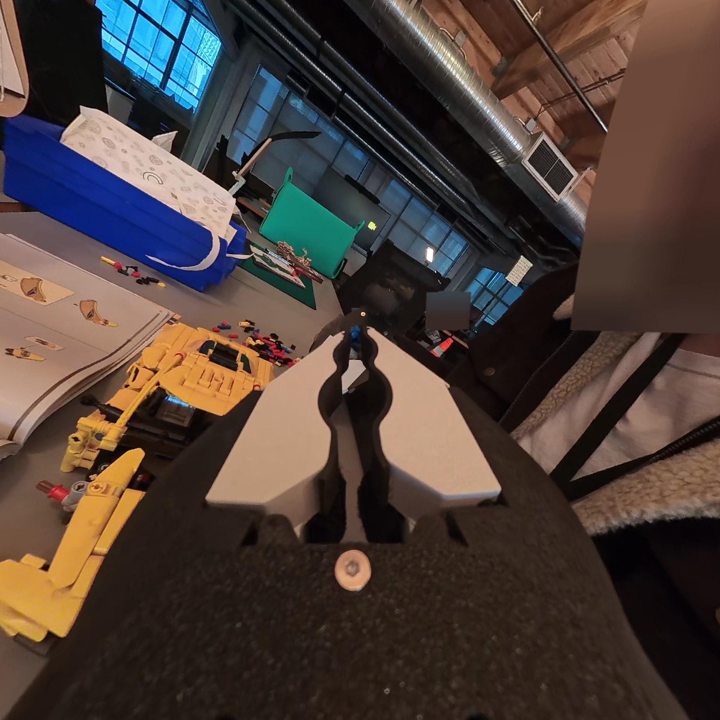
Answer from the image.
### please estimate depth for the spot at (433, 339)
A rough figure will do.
Approx. 267 cm.

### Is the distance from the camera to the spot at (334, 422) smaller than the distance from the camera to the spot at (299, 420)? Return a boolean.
False

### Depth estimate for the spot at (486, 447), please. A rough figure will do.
Approx. 8 cm.

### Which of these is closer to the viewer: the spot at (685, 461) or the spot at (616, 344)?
The spot at (685, 461).

